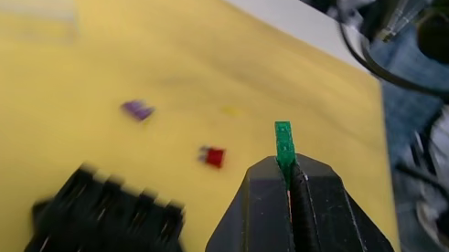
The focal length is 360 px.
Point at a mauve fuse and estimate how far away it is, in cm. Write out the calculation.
Location: (137, 110)
Opposite edges: (128, 101), (149, 117)
Size in the image = sqrt((149 - 128)**2 + (117 - 101)**2) = 26 px
Actual size ~ 2.1 cm
Depth = focal length * actual size / size in the image = 360 * 2.1 / 26 = 29.1 cm
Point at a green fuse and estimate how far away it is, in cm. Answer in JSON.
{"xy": [283, 144], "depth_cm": 9.9}
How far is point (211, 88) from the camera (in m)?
0.336
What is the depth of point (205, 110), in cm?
30.7
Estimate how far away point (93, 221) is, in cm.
16.5
